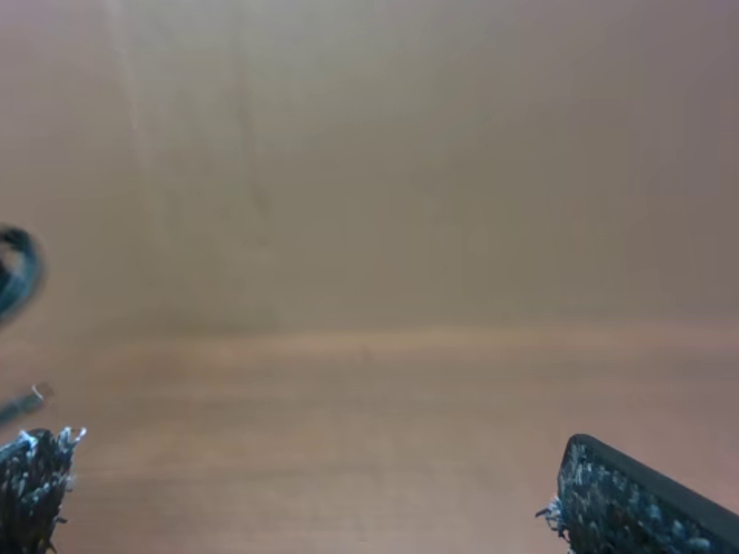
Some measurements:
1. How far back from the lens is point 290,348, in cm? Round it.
57 cm
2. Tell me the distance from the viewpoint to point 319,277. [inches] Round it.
25 in
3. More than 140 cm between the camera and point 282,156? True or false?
false
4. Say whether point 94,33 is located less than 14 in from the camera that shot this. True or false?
false
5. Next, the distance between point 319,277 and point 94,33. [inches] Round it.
15 in
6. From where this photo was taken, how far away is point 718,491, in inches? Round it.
14 in
